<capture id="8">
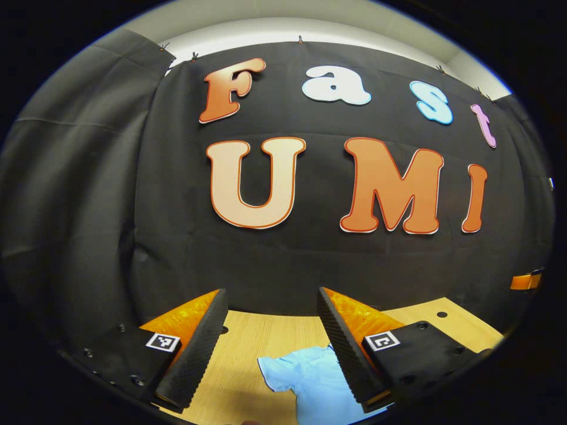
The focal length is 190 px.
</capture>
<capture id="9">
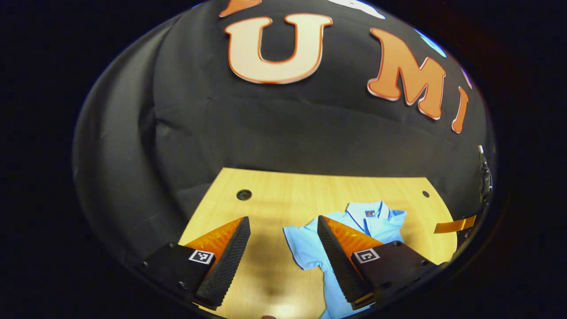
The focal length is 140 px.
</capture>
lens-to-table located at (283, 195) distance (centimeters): 47.4
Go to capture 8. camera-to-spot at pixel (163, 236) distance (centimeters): 57.9
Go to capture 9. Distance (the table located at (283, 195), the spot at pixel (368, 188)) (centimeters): 32.7
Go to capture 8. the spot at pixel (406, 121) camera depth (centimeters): 50.0
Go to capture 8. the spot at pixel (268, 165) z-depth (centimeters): 57.1
